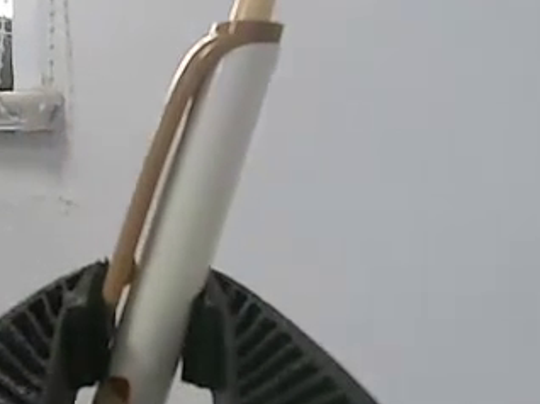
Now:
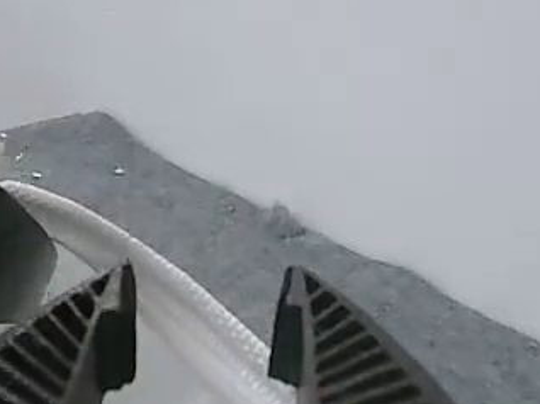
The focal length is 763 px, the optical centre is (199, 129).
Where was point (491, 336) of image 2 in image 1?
out of view
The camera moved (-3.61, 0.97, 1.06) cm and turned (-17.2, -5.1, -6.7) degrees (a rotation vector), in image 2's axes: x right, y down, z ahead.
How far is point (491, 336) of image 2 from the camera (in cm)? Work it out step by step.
Same point in image 1: out of view, so can't triangulate
Estimated depth ≈ 43.6 cm
